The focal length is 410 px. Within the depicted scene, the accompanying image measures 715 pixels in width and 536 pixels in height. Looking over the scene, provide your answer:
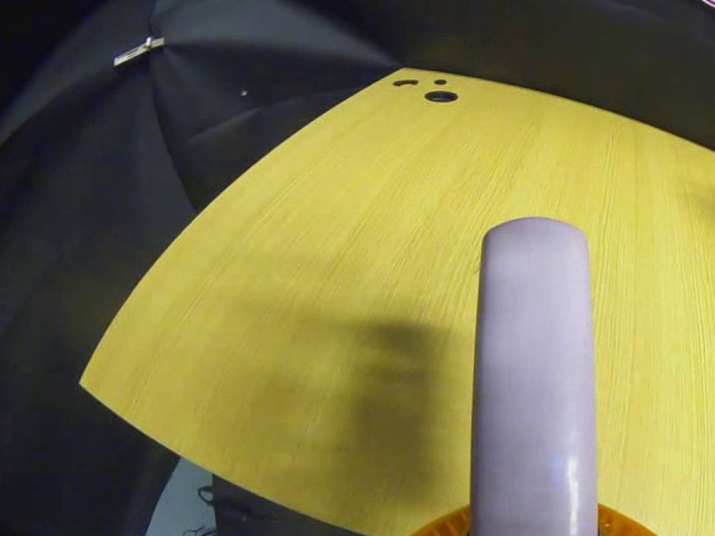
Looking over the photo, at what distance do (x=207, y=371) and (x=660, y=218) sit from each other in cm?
50.2

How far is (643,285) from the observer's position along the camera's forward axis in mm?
300

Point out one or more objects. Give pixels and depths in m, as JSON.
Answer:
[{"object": "pale lilac plastic broom handle", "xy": [535, 399], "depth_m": 0.093}]

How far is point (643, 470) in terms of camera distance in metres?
0.19

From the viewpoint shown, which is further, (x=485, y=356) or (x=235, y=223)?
(x=235, y=223)

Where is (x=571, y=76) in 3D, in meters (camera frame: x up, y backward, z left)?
(0.387, -0.535, -0.308)

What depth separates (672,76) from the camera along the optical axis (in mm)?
422

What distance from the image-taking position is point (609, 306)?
0.29 metres

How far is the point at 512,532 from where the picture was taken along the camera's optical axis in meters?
0.07

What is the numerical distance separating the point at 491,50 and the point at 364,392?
0.63 metres

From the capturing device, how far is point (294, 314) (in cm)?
33.0

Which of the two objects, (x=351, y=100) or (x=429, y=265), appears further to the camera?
(x=351, y=100)

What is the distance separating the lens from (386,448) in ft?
0.79

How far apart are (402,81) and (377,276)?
494 mm

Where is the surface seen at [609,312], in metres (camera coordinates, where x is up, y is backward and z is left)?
(-0.040, -0.285, -0.212)

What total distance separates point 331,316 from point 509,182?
260 millimetres

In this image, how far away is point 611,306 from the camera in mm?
290
